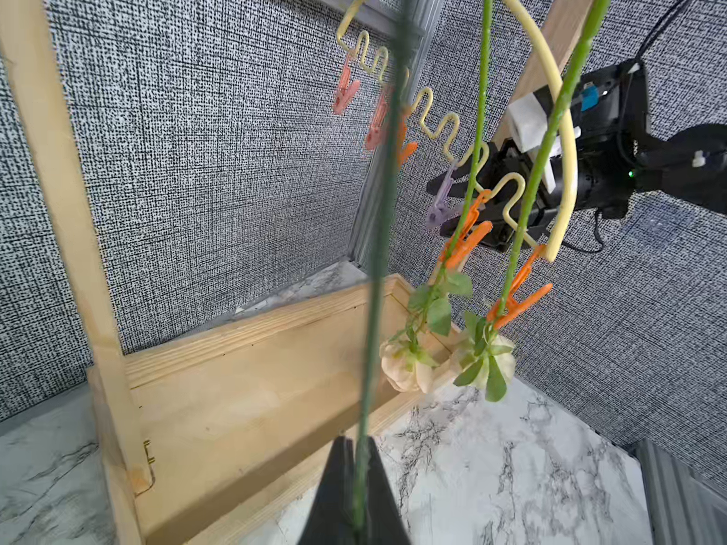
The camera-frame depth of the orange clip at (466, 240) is 12 inches.
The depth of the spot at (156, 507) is 12 inches.
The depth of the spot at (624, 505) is 19 inches.
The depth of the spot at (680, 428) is 22 inches.
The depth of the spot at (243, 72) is 15 inches.
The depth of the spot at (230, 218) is 19 inches.
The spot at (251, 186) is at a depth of 19 inches.
